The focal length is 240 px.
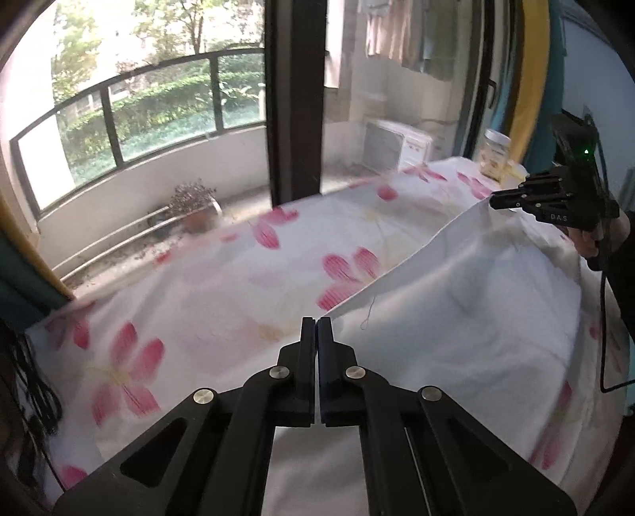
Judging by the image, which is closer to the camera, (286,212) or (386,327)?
(386,327)

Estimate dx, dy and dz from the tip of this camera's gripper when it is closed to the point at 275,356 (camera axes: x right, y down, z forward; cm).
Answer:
(-3.0, 3.9, 4.8)

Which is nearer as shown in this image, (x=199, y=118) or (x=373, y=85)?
(x=199, y=118)

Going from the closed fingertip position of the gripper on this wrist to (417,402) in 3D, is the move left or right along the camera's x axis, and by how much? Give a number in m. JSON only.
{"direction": "right", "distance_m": 0.034}

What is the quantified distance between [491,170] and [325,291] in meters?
0.511

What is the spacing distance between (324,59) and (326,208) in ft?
0.758

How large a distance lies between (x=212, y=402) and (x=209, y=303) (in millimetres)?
162

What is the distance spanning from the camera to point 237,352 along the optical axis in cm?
17.9

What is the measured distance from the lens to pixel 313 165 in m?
0.385

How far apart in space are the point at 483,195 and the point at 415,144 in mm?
1603

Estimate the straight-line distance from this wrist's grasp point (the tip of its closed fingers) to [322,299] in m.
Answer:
0.091

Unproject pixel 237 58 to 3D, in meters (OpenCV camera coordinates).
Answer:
(-0.529, -1.396, 1.193)

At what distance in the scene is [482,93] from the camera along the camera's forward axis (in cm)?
59.9

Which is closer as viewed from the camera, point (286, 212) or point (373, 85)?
point (286, 212)

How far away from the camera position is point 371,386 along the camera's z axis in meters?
0.071

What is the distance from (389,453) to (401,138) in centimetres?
215.2

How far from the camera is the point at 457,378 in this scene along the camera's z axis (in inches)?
5.56

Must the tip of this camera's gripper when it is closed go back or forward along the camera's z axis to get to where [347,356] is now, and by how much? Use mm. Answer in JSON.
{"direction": "back", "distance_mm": 38}

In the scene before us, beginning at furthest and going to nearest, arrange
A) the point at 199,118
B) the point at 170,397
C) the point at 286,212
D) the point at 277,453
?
1. the point at 199,118
2. the point at 286,212
3. the point at 170,397
4. the point at 277,453

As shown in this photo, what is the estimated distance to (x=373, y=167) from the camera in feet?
7.211

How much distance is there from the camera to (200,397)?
0.064m

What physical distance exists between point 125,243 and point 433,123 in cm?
251.1

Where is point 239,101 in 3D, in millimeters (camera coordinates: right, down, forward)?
(-535, -1155, 1440)

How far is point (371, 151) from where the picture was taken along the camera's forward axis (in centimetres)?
211.2

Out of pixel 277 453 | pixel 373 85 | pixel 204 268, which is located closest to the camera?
pixel 277 453

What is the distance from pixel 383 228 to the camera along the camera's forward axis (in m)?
0.300

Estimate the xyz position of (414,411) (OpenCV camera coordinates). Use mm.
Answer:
(32, 47, 62)
